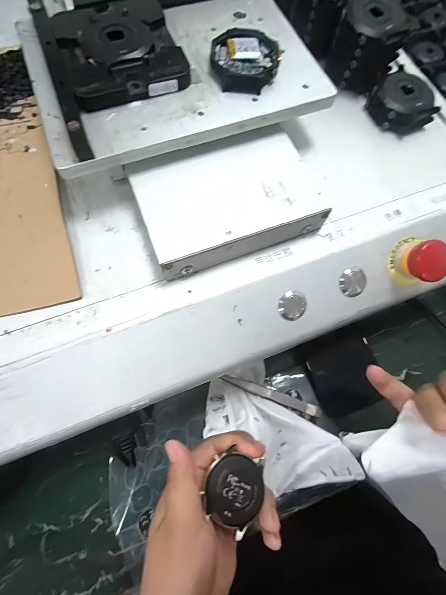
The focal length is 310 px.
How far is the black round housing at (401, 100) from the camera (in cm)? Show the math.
Opposite edges: (382, 79), (432, 121)
Actual size: about 5.5 cm
Size in the image = sqrt((432 - 382)^2 + (121 - 79)^2) = 65 px
Distance = focal length * actual size / size in the image = 310 * 5.5 / 65 = 26.2 cm
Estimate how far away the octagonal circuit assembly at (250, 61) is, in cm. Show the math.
Opposite edges: (209, 57), (281, 57)
Actual size: about 5.1 cm
Size in the image = 281 - 209 = 72 px
Distance = focal length * actual size / size in the image = 310 * 5.1 / 72 = 22.0 cm
